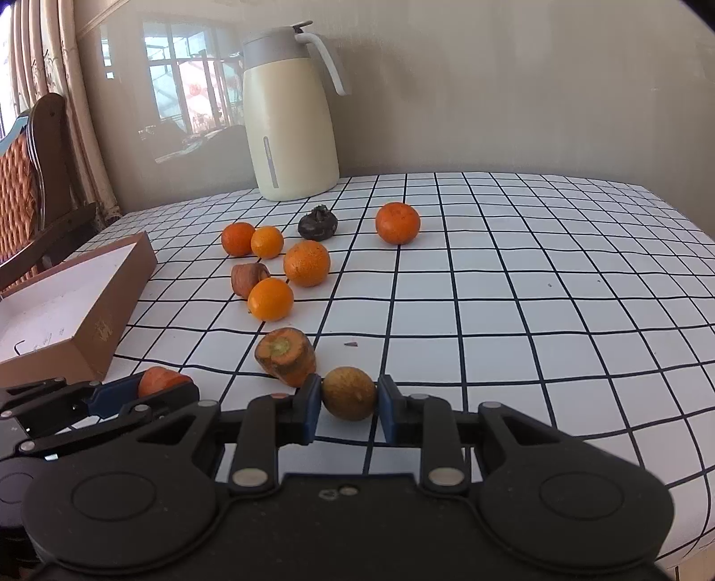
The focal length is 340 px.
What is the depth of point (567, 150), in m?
0.461
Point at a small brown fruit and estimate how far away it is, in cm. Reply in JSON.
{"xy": [348, 388], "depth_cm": 13.4}
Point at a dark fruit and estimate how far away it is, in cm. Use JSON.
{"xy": [318, 225], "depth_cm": 34.4}
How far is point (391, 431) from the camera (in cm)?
9.6
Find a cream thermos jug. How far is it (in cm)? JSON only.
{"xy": [289, 126], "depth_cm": 42.3}
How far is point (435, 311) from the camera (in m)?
0.234
